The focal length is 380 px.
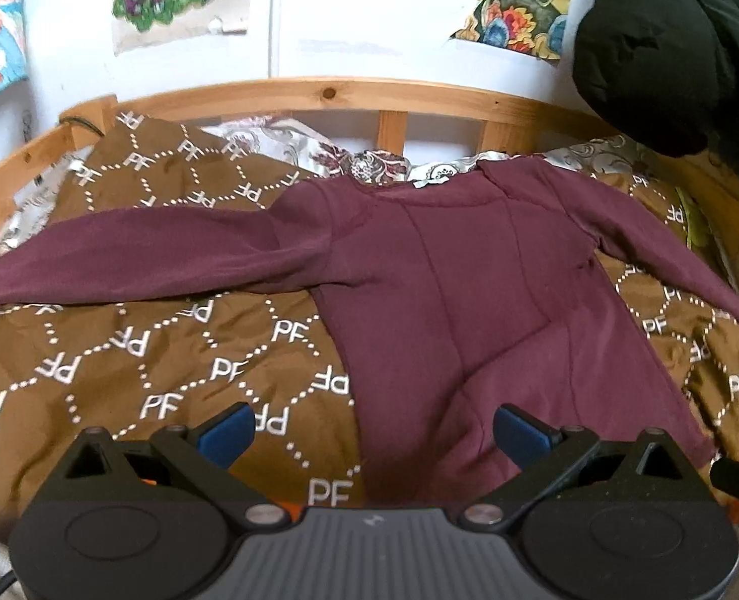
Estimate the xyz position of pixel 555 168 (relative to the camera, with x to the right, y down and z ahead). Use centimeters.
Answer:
(28.2, -20.5, 49.7)

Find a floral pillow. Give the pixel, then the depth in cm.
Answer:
(365,165), 56.1 cm

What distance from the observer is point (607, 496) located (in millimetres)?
54

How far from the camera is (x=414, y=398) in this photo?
312 millimetres

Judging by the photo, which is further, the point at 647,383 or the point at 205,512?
the point at 647,383

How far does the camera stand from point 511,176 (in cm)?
51.5

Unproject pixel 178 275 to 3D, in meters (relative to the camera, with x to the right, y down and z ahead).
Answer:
(-0.180, -0.025, 0.320)

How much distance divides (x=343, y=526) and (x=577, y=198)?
0.535 meters

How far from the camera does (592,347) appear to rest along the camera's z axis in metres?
0.339

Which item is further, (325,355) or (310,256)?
(310,256)

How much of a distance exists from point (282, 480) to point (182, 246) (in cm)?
24.4

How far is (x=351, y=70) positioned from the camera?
55.7 centimetres

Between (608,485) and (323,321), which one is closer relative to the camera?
(608,485)

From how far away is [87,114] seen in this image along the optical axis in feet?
1.407

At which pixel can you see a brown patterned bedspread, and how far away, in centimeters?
(159,368), 28.4 centimeters

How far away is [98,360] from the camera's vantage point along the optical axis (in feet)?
0.778

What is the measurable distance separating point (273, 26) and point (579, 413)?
0.693 m

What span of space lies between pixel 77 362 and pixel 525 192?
55.9 centimetres

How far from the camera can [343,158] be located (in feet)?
1.856
